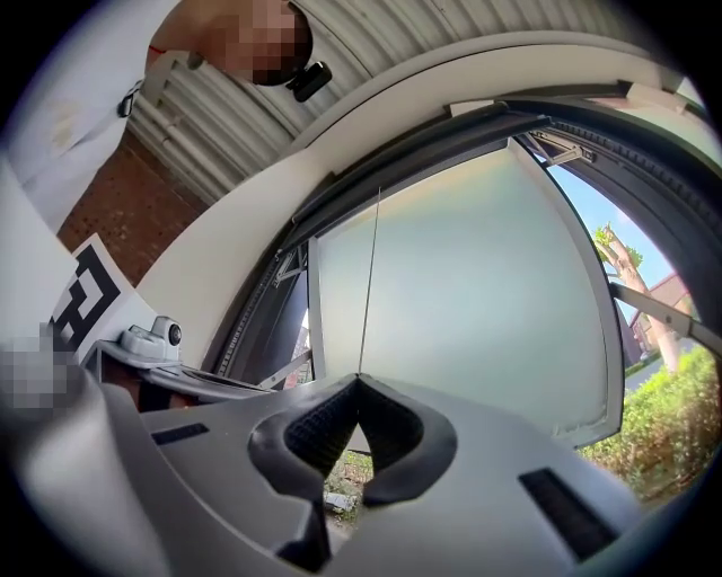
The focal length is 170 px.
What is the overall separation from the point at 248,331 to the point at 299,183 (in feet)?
2.71

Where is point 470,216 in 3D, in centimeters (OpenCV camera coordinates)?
(27.9, -18.6, 37.3)

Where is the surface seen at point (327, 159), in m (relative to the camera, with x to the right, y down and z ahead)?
(-0.243, -0.935, 1.039)

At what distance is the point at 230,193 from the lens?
478mm

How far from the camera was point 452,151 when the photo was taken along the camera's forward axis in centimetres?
37.3

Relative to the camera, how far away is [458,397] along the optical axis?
0.30m

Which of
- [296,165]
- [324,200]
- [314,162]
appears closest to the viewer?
[324,200]

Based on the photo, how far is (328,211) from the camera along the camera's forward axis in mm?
568

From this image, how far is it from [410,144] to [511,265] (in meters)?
0.42

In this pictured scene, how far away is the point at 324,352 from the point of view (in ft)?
1.80

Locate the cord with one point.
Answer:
(369,283)

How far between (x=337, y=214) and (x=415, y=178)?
283mm

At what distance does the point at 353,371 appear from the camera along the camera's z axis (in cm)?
46.8

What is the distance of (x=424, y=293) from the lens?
40.6 centimetres

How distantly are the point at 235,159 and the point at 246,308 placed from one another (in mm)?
1835

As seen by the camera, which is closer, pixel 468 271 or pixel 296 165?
pixel 468 271

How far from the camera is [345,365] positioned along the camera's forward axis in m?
0.49

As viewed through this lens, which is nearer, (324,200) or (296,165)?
(324,200)
